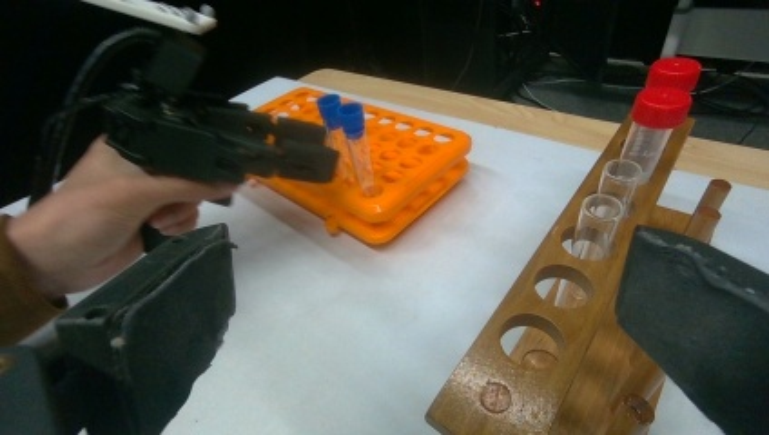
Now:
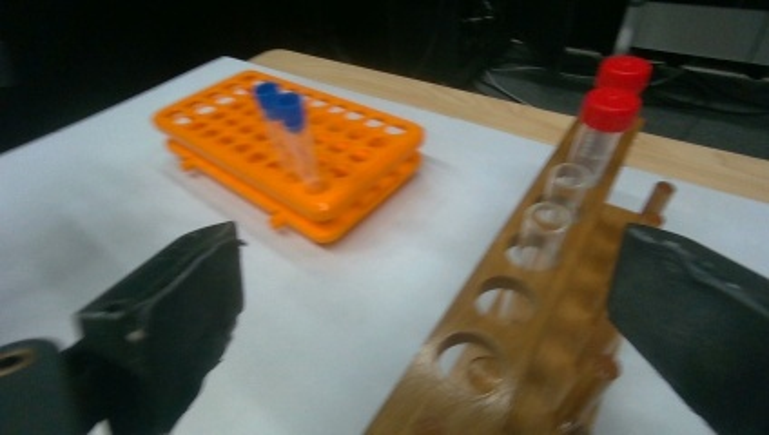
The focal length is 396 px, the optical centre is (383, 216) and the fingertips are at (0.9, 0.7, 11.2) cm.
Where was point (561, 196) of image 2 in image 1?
[613, 192]
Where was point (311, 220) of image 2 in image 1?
[365, 222]
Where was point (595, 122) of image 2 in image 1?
[646, 119]
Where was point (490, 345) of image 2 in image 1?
[548, 327]
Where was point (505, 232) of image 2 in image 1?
[558, 227]
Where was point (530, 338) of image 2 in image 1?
[587, 321]
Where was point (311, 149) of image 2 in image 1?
[366, 156]
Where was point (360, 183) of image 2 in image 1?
[411, 188]
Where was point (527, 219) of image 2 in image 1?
[581, 211]
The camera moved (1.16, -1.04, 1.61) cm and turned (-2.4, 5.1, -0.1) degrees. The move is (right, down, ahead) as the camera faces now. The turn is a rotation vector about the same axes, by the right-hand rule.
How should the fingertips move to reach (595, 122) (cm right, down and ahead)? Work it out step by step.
Same point in image 1: (646, 119)
Lens distortion: small
Corrected for the turn = (646, 119) rotated by (2.4, -5.1, 0.1) degrees = (601, 107)
Parallax in y = 107 − 122 = -15 px
Pixels from centre = 107 − 216 = -109 px
Depth = (focal length × move down − pixels from centre × move ahead) ÷ parallax = (396 × (-1.04) − (-109) × 1.61) ÷ (-15) = (-411.84 − (-175.49)) ÷ (-15) = -236.35 ÷ (-15) = 15.8 cm
Right of the camera = (x − centre x) × depth ÷ focal length = (595 − 383) × 15.8 ÷ 396 = 8.5 cm
Down from the camera = (y − centre y) × depth ÷ focal length = (122 − 216) × 15.8 ÷ 396 = -3.8 cm
From the fingertips = (right, down, depth) − fingertips = (8.5, -3.8, 15.8) − (0.9, 0.7, 11.2) = (7.6, -4.5, 4.6) cm
Between the fingers? no
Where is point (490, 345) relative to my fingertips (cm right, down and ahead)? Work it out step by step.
Same point in image 1: (548, 327)
Lens distortion: small
Corrected for the turn = (548, 327) rotated by (2.4, -5.1, 0.1) degrees = (506, 306)
Parallax in y = 306 − 345 = -39 px
Pixels from centre = 306 − 216 = 90 px
Depth = (focal length × move down − pixels from centre × move ahead) ÷ parallax = (396 × (-1.04) − 90 × 1.61) ÷ (-39) = (-411.84 − 144.9) ÷ (-39) = -556.74 ÷ (-39) = 14.3 cm
Right of the camera = (x − centre x) × depth ÷ focal length = (490 − 383) × 14.3 ÷ 396 = 3.9 cm
Down from the camera = (y − centre y) × depth ÷ focal length = (345 − 216) × 14.3 ÷ 396 = 4.7 cm
From the fingertips = (right, down, depth) − fingertips = (3.9, 4.7, 14.3) − (0.9, 0.7, 11.2) = (3.0, 4.0, 3.1) cm
Between the fingers? no
